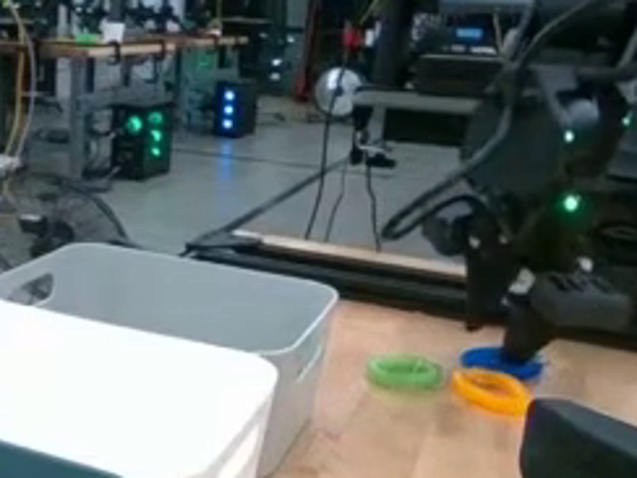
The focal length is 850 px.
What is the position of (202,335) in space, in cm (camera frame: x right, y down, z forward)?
(-8.0, 6.6, 57.2)

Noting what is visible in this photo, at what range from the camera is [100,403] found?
1.446 feet

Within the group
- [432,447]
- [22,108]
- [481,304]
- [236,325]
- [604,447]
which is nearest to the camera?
[604,447]

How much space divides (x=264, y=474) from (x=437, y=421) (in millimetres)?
144

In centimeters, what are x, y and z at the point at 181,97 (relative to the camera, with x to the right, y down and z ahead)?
(-92.0, -93.2, 558.8)

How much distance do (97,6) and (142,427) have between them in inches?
201.66

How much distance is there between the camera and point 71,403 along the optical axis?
1.452 feet

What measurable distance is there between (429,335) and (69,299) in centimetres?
29.8

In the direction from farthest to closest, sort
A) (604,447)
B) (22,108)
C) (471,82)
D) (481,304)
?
(22,108) > (471,82) > (481,304) > (604,447)

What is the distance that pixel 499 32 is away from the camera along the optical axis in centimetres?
125.4

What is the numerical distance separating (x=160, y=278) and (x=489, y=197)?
22.5cm

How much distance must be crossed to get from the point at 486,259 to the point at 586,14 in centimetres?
17.9

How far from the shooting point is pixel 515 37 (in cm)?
61.0

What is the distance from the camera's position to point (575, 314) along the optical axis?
1.905ft

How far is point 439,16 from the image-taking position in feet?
3.813

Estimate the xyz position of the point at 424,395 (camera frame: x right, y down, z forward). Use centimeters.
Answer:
(6.8, 10.7, 59.5)

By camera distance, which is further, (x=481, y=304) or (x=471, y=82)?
(x=471, y=82)

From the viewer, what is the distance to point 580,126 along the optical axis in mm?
554

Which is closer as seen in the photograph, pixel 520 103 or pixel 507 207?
pixel 520 103

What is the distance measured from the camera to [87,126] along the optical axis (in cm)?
497.4

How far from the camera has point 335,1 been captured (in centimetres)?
540.8

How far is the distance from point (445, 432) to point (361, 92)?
0.793 m

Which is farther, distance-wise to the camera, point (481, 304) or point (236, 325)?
point (481, 304)
